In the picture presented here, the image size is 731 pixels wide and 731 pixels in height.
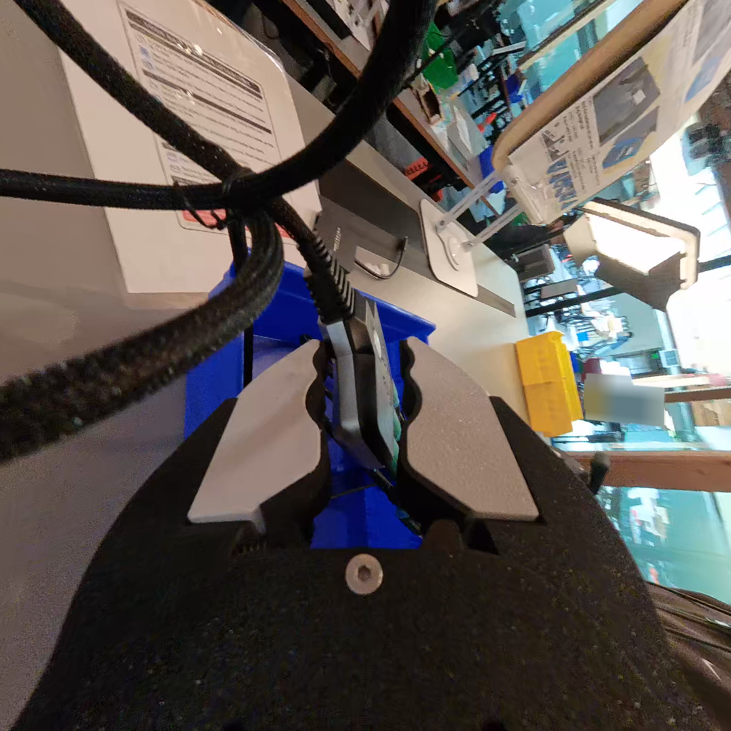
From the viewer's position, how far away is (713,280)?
15.862 ft

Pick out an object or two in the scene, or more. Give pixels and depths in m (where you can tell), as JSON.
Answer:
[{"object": "tie", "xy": [233, 189]}, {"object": "thick braided black cable", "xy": [130, 367]}, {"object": "printed sheet", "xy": [189, 91], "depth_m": 0.267}, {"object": "pale tabletop", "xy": [474, 316], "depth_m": 0.703}, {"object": "flat black adapter block", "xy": [361, 391], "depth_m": 0.113}, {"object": "lit panel lamp", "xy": [632, 245], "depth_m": 0.783}]

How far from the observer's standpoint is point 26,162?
181 mm

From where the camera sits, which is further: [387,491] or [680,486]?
[680,486]

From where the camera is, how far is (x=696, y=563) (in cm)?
340.5

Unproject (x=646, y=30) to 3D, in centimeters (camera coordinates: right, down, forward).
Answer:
(32.4, -38.7, 35.4)

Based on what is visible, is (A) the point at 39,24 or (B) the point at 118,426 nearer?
(A) the point at 39,24

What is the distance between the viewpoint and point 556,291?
308.5 centimetres

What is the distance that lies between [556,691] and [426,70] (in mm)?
2507

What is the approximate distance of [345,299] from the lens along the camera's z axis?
0.112 m

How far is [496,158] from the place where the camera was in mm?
465

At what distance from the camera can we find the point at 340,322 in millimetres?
114

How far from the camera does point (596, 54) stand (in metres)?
0.367

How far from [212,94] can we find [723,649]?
0.815m

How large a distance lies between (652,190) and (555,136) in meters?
6.634

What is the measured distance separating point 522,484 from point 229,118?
0.384m

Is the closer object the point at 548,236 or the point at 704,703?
the point at 704,703

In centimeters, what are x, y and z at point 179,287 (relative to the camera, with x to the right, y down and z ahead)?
(-14.1, -5.9, 23.2)
